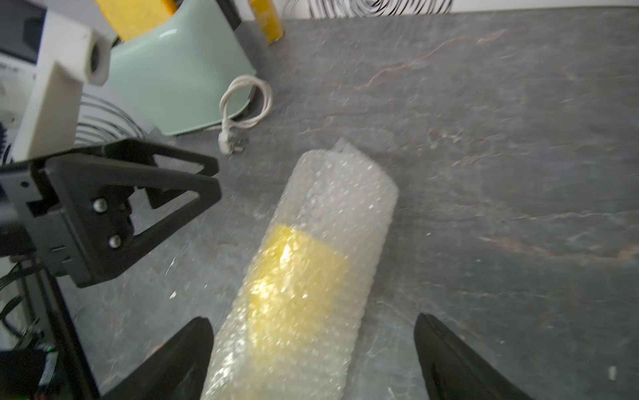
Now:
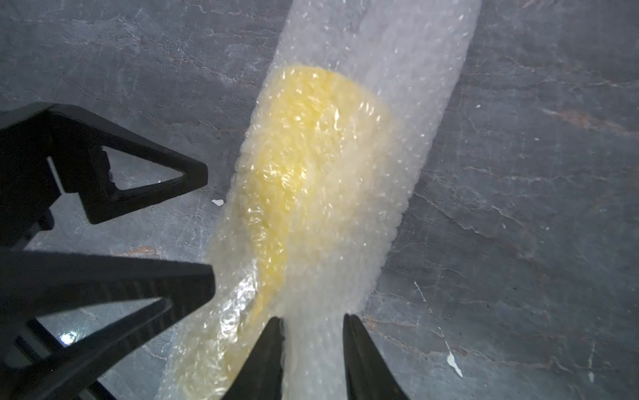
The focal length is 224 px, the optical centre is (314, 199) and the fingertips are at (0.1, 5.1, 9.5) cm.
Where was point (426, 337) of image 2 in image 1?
out of view
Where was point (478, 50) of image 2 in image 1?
[423, 194]
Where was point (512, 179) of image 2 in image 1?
[463, 294]
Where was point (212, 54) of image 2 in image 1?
[251, 199]
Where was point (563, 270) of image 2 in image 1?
[527, 388]
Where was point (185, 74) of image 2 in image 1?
[234, 212]
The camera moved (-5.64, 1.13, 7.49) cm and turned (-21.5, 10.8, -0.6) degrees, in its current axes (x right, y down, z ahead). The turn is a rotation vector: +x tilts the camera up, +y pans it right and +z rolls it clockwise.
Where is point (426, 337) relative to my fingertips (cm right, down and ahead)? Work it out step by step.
Match in image 1: out of view, so can't triangulate
Depth ≈ 17.0 cm
Right of the camera ≈ 8.5 cm
Down from the camera ≈ 9.8 cm
Offset = (right, down, depth) - fingertips = (8.5, 9.8, 17.0) - (0.1, 5.1, 9.5) = (8.4, 4.7, 7.5) cm
Would the fingertips close on that exact spot? no
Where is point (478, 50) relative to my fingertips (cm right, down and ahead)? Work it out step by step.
Match in image 1: (423, 194)
Lens distortion: small
Corrected for the turn = (423, 194) rotated by (21.5, -10.8, 0.6) degrees = (381, 109)
Parallax in x = 381 - 478 = -97 px
Pixels from centre = 381 - 314 = 67 px
Depth = (focal length · move right - pixels from centre · move ahead) / parallax = (224 · (-5.64) - 67 · 7.49) / (-97) = (-1263.36 - 501.83) / (-97) = -1765.19 / (-97) = 18.2 cm
Right of the camera ≈ 13.4 cm
Down from the camera ≈ -11.4 cm
Offset = (right, down, depth) - fingertips = (13.4, -11.4, 18.2) - (0.1, 5.1, 9.5) = (13.3, -16.5, 8.7) cm
Would the fingertips close on that exact spot? no
